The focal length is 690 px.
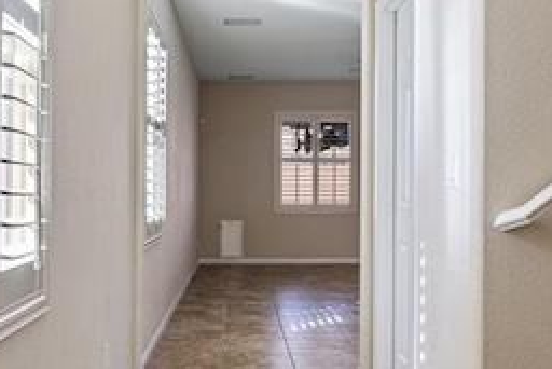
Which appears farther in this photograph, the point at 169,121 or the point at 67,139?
the point at 169,121

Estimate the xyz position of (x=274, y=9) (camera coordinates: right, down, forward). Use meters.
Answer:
(-0.03, -1.60, 6.48)

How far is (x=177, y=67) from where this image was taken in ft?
22.1

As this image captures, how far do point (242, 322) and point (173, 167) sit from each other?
1.62 metres

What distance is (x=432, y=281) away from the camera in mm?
2751

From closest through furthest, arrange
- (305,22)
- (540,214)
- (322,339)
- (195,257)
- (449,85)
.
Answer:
1. (540,214)
2. (449,85)
3. (322,339)
4. (305,22)
5. (195,257)

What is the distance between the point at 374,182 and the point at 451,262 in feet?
4.35

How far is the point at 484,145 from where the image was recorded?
221 centimetres

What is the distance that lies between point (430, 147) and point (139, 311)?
187cm

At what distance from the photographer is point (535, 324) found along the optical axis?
2.21 metres

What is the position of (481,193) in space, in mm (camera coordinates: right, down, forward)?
(626, 30, 2202)

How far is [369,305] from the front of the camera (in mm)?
3836

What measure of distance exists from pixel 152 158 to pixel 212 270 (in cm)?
491

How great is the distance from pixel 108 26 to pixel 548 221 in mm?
1976

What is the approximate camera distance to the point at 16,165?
66.6 inches

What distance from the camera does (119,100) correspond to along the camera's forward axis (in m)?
3.34

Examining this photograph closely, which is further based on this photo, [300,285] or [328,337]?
[300,285]

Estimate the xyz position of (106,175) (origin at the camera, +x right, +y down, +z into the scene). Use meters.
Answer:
(-0.75, -0.04, 3.01)

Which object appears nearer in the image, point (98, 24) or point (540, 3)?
point (540, 3)

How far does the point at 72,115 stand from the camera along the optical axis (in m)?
2.38

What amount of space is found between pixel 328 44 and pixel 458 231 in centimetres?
583

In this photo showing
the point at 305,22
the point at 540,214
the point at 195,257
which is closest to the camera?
the point at 540,214

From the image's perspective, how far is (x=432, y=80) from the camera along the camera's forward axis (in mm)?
2769
